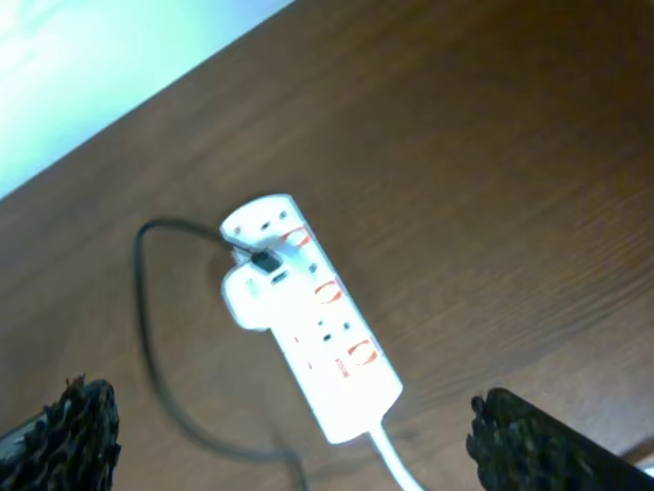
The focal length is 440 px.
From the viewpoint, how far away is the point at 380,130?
0.418 metres

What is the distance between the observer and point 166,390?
1.255 feet

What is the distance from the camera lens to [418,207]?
389 mm

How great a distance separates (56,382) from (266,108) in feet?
1.099

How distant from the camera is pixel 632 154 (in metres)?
0.371

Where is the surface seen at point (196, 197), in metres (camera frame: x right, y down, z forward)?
(-0.129, -0.048, 0.433)

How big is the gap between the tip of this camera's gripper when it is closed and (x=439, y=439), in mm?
280

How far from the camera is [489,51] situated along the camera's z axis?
1.382 ft

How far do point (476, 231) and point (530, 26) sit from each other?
0.209 metres

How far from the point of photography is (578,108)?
1.282 ft

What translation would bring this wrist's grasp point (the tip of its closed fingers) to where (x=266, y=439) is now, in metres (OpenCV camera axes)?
(-0.044, 0.123, 0.261)

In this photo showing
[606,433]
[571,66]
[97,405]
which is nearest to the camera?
[97,405]

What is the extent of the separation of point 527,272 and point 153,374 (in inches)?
13.01

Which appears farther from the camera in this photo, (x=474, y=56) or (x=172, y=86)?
(x=172, y=86)

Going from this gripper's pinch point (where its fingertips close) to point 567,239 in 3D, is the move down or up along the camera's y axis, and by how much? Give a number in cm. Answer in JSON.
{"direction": "up", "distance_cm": 3.9}

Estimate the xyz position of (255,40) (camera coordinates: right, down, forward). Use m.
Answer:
(-0.078, -0.224, 0.476)

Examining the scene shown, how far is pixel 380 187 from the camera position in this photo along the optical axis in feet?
1.316

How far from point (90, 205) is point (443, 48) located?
39.2cm

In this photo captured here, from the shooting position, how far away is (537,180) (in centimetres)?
37.8

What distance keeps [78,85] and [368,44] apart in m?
0.292

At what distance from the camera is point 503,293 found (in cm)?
35.7

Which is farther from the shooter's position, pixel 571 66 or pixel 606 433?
pixel 571 66

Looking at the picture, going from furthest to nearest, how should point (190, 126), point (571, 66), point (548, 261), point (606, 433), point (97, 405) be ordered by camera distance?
point (190, 126)
point (571, 66)
point (548, 261)
point (606, 433)
point (97, 405)

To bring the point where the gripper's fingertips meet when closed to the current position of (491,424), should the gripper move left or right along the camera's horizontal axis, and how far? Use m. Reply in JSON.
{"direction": "right", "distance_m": 0.039}

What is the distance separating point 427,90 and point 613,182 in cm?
17.5

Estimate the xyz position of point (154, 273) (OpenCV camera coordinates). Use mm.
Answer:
(-166, 27, 417)

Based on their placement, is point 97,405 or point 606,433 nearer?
point 97,405
